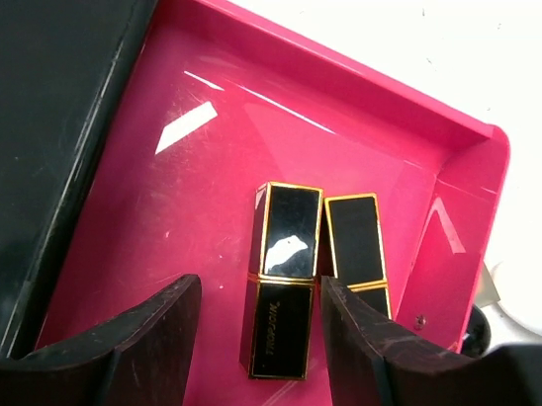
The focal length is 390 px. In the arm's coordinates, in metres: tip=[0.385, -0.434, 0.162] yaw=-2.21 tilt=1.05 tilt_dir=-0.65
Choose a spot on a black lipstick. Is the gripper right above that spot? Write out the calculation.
Black lipstick: pixel (285, 282)
Going straight down, the gripper lands at: (258, 284)
Error right in the picture ≈ 0.010 m
Error up in the picture ≈ 0.000 m
Picture right, in the arm's axes = (cos(yaw), sin(yaw)) = (cos(-2.21), sin(-2.21)) = (-0.597, -0.803)
Picture up, in the arm's axes = (-sin(yaw), cos(yaw)) = (0.803, -0.597)
Move = error right · picture right + error up · picture up = 0.010 · (-0.597, -0.803) + 0.000 · (0.803, -0.597) = (-0.006, -0.008) m
Target = tip + move = (0.385, -0.434) + (-0.006, -0.008) = (0.379, -0.442) m
Distance to move = √((-0.006)² + (-0.008)²) = 0.010 m
Lined up (within 0.02 m)? 0.010 < 0.02, so yes
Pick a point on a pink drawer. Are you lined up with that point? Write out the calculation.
Pink drawer: pixel (458, 148)
Going straight down, the gripper lands at: (258, 284)
Error right in the picture ≈ 0.087 m
Error up in the picture ≈ 0.059 m
Picture right, in the arm's axes = (cos(yaw), sin(yaw)) = (cos(-2.21), sin(-2.21)) = (-0.597, -0.803)
Picture up, in the arm's axes = (-sin(yaw), cos(yaw)) = (0.803, -0.597)
Move = error right · picture right + error up · picture up = 0.087 · (-0.597, -0.803) + 0.059 · (0.803, -0.597) = (-0.005, -0.105) m
Target = tip + move = (0.385, -0.434) + (-0.005, -0.105) = (0.380, -0.539) m
Distance to move = √((-0.005)² + (-0.105)²) = 0.105 m
Lined up (within 0.02 m)? 0.105 ≥ 0.02, so no
